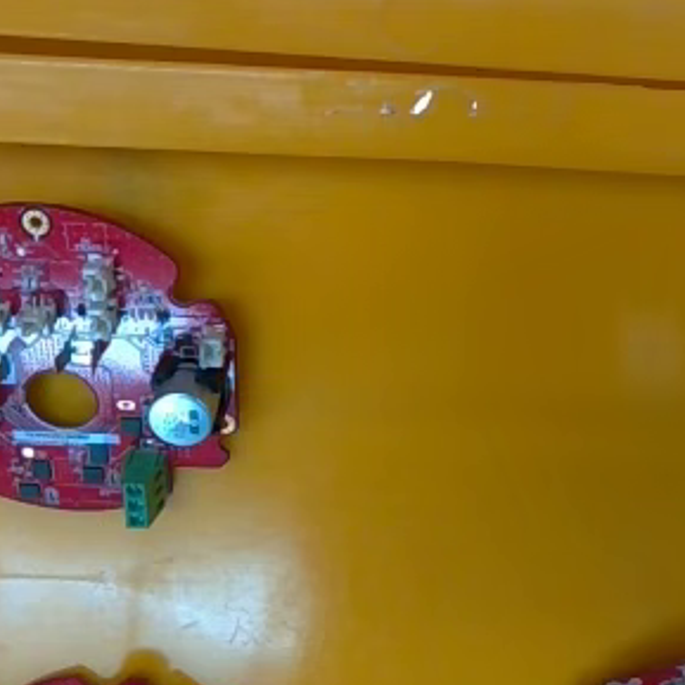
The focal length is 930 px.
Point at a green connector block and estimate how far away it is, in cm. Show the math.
Location: (143, 477)
Edge pixels: (145, 449), (145, 527)
Size in the image = 527 - 449 = 78 px
Physical size ≈ 2.0 cm
Distance from the camera = focal length · physical size / size in the image = 930 · 2.0 / 78 = 23.8 cm
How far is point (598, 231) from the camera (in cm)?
23.8
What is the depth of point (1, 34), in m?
0.155
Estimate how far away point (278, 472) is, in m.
0.260
